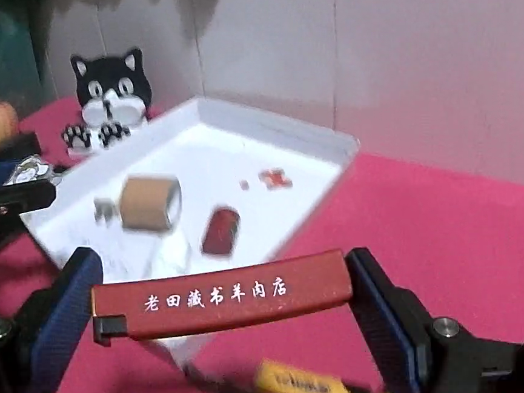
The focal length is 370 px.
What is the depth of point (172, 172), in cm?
45.4
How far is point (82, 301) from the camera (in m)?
0.095
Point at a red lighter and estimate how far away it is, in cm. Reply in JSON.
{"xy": [226, 295], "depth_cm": 10.0}
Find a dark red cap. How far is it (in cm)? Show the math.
Position in the image: (221, 231)
Edges: (214, 255), (228, 206)
Size in pixels = √((228 - 214)² + (255 - 206)²) = 51 px
True size ≈ 4.7 cm
Depth = focal length · true size / size in pixels = 370 · 4.7 / 51 = 34.1 cm
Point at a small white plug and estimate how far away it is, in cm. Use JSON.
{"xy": [104, 208], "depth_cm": 38.1}
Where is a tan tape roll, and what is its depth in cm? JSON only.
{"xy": [150, 205], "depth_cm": 34.5}
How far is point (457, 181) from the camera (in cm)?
37.1
